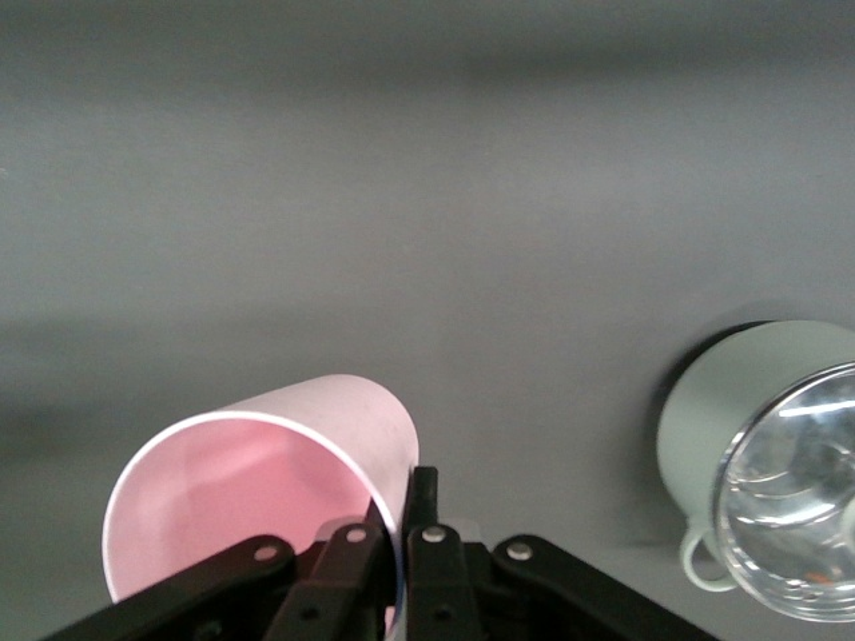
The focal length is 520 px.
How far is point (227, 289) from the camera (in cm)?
51.9
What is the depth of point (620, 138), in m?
0.48
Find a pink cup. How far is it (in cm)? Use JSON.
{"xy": [286, 461], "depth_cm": 21.0}
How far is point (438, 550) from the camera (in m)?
0.11
